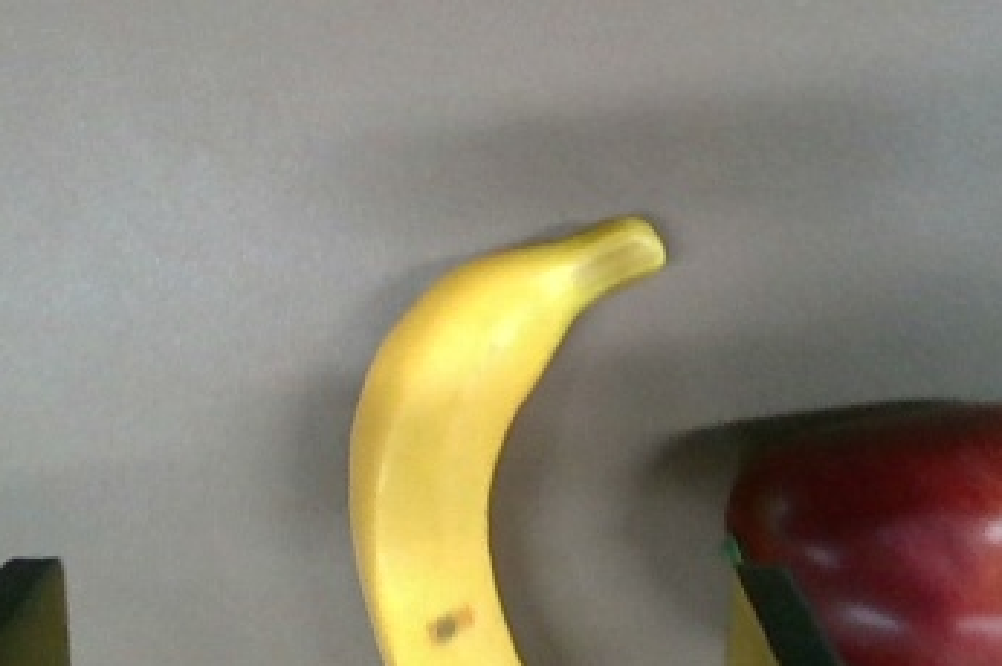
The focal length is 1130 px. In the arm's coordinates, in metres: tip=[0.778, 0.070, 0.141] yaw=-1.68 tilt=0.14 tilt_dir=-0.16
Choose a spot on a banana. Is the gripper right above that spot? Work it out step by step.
Banana: at (473, 580)
Where the gripper would land: (422, 480)
Gap right in the image ≈ 0.013 m
Gap up in the image ≈ -0.025 m
Image right, in the arm's axes = (cos(yaw), sin(yaw)) = (cos(-1.68), sin(-1.68)) = (-0.109, -0.994)
Image up, in the arm's axes = (-sin(yaw), cos(yaw)) = (0.994, -0.109)
Move = gap right × image right + gap up × image up = 0.013 × (-0.109, -0.994) + (-0.025) × (0.994, -0.109) = (-0.026, -0.010) m
New position = tip + move = (0.778, 0.070) + (-0.026, -0.010) = (0.752, 0.060) m
Distance to move = √((-0.026)² + (-0.010)²) = 0.028 m
Lined up (within 0.02 m)? 0.028 ≥ 0.02, so no
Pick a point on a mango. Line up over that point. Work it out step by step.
Mango: at (983, 537)
Where the gripper would land: (422, 480)
Gap right in the image ≈ 0.128 m
Gap up in the image ≈ -0.012 m
Image right, in the arm's axes = (cos(yaw), sin(yaw)) = (cos(-1.68), sin(-1.68)) = (-0.109, -0.994)
Image up, in the arm's axes = (-sin(yaw), cos(yaw)) = (0.994, -0.109)
Move = gap right × image right + gap up × image up = 0.128 × (-0.109, -0.994) + (-0.012) × (0.994, -0.109) = (-0.026, -0.126) m
New position = tip + move = (0.778, 0.070) + (-0.026, -0.126) = (0.752, -0.056) m
Distance to move = √((-0.026)² + (-0.126)²) = 0.129 m
Lined up already (within 0.02 m)? 0.129 ≥ 0.02, so no
